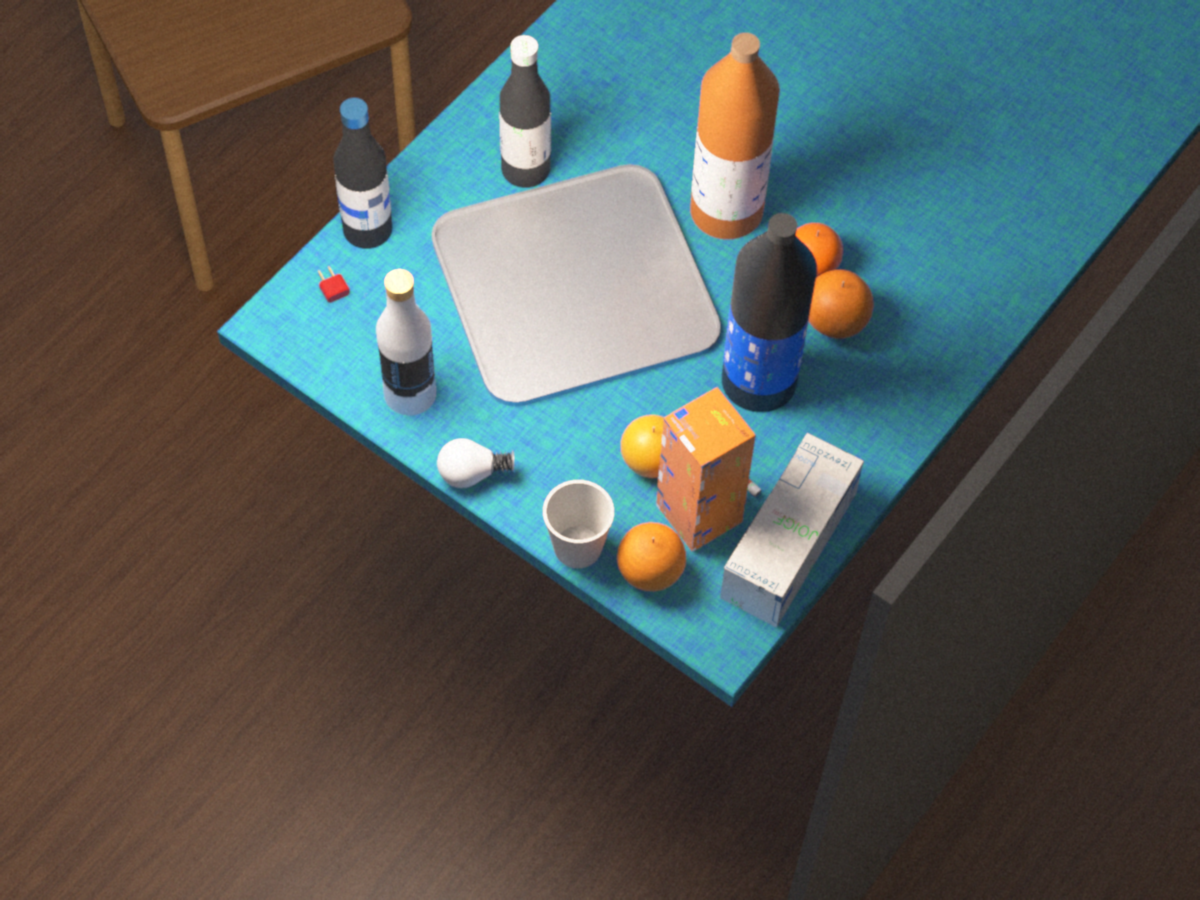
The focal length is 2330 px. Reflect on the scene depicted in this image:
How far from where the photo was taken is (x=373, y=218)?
8.922 ft

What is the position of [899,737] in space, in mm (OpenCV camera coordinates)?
(343, 329, 2662)

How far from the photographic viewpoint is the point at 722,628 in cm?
253.5

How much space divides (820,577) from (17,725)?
144.6 centimetres

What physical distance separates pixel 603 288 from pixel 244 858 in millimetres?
1122

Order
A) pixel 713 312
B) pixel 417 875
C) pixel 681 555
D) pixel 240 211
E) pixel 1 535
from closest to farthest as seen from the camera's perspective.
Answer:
pixel 681 555 → pixel 713 312 → pixel 417 875 → pixel 1 535 → pixel 240 211

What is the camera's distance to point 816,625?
140.31 inches

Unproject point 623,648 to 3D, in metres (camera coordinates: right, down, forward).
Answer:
(0.036, 0.302, 3.538)

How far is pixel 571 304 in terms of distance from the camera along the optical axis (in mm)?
2734

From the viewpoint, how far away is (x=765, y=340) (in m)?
2.536

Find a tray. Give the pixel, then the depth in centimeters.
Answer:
(574,285), 274.7 centimeters

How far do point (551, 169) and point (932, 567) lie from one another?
89.6cm

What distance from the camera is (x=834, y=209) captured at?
2.812 metres

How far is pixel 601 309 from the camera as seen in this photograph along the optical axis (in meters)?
2.731

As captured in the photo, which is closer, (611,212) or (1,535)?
(611,212)

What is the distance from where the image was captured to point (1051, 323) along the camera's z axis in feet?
12.608

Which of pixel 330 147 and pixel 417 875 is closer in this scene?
pixel 417 875

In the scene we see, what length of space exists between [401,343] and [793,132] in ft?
2.063
